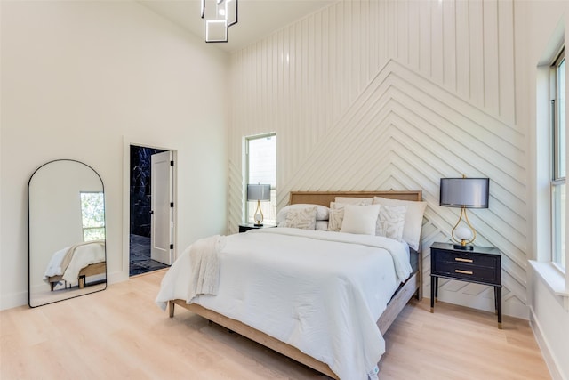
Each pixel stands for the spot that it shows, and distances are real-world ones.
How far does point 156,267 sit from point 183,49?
379cm

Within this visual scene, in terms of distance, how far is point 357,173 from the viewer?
3705 millimetres

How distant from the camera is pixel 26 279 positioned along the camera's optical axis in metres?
2.96

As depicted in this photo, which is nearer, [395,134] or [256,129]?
[395,134]

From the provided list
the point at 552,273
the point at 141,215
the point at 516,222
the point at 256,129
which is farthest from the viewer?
the point at 141,215

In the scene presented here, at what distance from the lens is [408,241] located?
114 inches

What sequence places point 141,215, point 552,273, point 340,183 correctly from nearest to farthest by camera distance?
1. point 552,273
2. point 340,183
3. point 141,215

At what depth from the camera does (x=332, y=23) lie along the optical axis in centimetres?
394

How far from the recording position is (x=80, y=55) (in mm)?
3373

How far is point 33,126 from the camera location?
3008mm

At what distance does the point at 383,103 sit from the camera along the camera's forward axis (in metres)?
3.46

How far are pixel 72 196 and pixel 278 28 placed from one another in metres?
4.06

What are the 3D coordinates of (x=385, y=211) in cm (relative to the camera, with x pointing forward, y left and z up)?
(301, -116, -25)

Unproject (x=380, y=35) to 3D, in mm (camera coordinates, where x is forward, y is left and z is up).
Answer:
(3506, -1281, 2073)

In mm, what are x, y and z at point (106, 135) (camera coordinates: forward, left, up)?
(3615, 2463, 749)

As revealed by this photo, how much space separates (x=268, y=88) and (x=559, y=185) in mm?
4018

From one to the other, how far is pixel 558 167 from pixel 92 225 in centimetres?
503

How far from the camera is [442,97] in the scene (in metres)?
3.04

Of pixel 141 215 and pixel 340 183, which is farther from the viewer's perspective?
pixel 141 215

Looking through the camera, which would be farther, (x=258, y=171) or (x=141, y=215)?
(x=141, y=215)

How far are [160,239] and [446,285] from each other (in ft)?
14.7

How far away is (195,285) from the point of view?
7.52ft

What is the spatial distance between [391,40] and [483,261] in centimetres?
282
